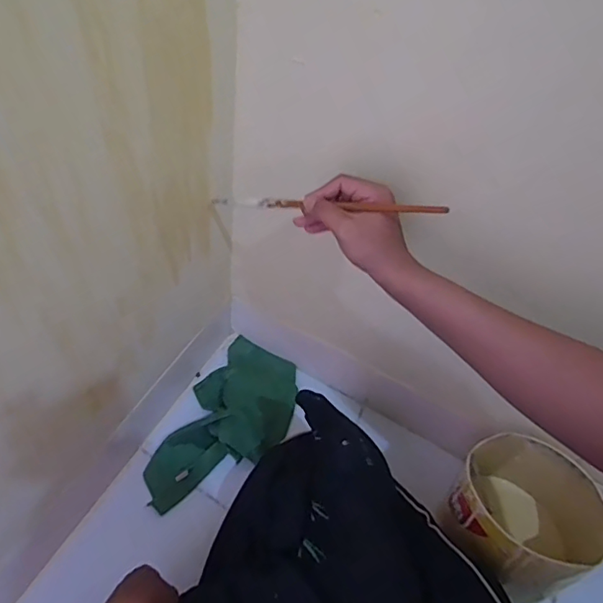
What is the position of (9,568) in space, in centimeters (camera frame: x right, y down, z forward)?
(-32.8, 29.4, 56.4)

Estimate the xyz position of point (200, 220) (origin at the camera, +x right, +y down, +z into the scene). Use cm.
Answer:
(-13.7, -11.1, 64.5)

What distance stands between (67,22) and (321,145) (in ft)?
1.047

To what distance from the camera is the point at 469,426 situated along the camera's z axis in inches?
29.66

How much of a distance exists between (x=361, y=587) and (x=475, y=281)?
0.335 m

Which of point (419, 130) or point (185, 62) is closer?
point (185, 62)

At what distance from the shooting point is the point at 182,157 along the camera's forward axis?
535 mm

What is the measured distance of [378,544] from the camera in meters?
0.546

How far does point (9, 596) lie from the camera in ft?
1.940

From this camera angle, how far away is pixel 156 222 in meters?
0.542

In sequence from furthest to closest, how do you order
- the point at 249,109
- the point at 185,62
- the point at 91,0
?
1. the point at 249,109
2. the point at 185,62
3. the point at 91,0

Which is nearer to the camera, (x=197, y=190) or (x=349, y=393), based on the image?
(x=197, y=190)

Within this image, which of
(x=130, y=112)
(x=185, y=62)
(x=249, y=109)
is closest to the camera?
(x=130, y=112)

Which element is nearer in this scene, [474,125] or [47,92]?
[47,92]

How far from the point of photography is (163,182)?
51.9 cm

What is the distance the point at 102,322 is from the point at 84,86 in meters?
0.272

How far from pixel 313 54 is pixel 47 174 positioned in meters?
0.309

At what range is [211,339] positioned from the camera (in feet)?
2.867

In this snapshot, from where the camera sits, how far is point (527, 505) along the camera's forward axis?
738 millimetres

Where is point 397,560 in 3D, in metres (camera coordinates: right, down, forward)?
(0.091, 0.251, 0.543)

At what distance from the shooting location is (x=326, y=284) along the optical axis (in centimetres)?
73.8

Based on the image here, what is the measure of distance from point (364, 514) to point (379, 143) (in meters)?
0.396

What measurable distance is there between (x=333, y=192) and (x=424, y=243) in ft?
0.458
